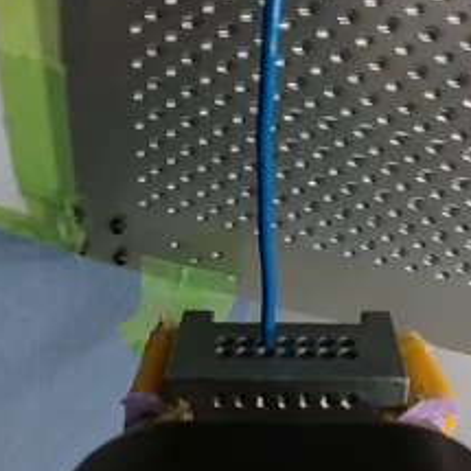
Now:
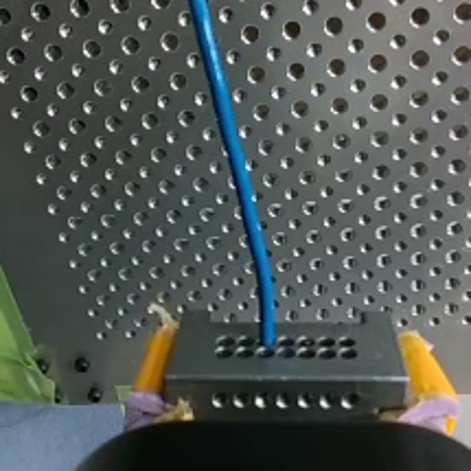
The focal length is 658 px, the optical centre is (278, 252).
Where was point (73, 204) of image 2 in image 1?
[159, 65]
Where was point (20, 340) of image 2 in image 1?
[63, 184]
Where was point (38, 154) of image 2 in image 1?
[143, 0]
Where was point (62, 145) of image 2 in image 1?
[168, 0]
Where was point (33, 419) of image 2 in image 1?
[48, 263]
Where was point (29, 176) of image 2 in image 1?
[125, 20]
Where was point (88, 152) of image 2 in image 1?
[194, 14]
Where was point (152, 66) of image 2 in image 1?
out of view
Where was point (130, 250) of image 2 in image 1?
[201, 128]
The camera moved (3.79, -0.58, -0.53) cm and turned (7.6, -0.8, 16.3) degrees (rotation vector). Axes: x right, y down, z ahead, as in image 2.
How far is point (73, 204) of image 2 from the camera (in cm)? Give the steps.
In image 1: (159, 65)
Lens distortion: small
Without the rotation = (159, 65) rotated by (-7.6, 0.8, -16.3) degrees = (137, 194)
Shift in x = 137 - 73 = 64 px
Pixels from centre = 137 - 278 = -141 px
Depth = (focal length * move right - pixels from centre * move ahead) / shift = (658 * 3.79 - (-141) * (-0.53)) / 64 = (2493.82 - 74.73) / 64 = 2419.09 / 64 = 37.8 cm
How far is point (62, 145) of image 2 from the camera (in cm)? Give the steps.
In image 1: (168, 0)
Lens distortion: small
Without the rotation = (168, 0) rotated by (-7.6, 0.8, -16.3) degrees = (130, 133)
Shift in x = 130 - 62 = 68 px
Pixels from centre = 130 - 278 = -148 px
Depth = (focal length * move right - pixels from centre * move ahead) / shift = (658 * 3.79 - (-148) * (-0.53)) / 68 = (2493.82 - 78.44) / 68 = 2415.38 / 68 = 35.5 cm
